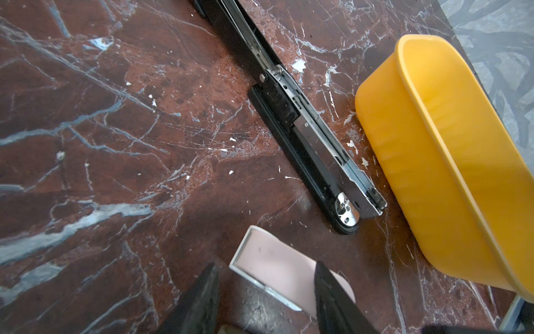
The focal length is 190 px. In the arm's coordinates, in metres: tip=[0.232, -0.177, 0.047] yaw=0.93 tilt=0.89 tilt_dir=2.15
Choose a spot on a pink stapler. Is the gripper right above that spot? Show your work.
Pink stapler: pixel (274, 260)
Spot straight below the gripper: (255, 271)
Gap right in the picture ≈ 0.011 m
Gap up in the picture ≈ 0.004 m
Picture right, in the arm's axes = (cos(yaw), sin(yaw)) = (cos(0.93), sin(0.93)) = (0.598, 0.802)
Picture up, in the arm's axes = (-sin(yaw), cos(yaw)) = (-0.802, 0.598)
Move = gap right × picture right + gap up × picture up = 0.011 × (0.598, 0.802) + 0.004 × (-0.802, 0.598) = (0.003, 0.011) m
New position = tip + move = (0.232, -0.177) + (0.003, 0.011) = (0.235, -0.166) m
Length of the move = √(0.003² + 0.011²) = 0.011 m
Lined up (within 0.02 m)? 0.011 < 0.02, so yes
